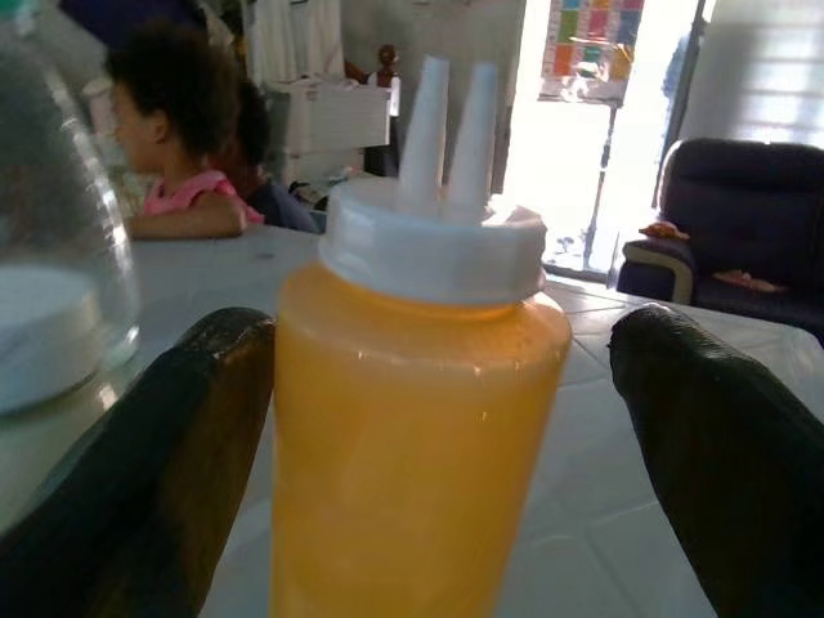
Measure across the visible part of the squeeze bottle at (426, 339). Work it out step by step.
Physical size ≈ 4.4 cm
Opposite edges: (278, 336), (571, 342)
Size in the image = sqrt((571 - 278)^2 + (342 - 336)^2) = 293 px
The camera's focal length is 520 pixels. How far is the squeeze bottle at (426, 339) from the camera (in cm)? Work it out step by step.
Distance = focal length * physical size / size in the image = 520 * 4.4 / 293 = 7.8 cm
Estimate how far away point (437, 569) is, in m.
0.087
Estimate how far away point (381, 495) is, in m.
0.080
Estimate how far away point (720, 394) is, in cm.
6.9
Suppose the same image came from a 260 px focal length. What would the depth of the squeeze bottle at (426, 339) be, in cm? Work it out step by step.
Distance = focal length * physical size / size in the image = 260 * 4.4 / 293 = 3.9 cm
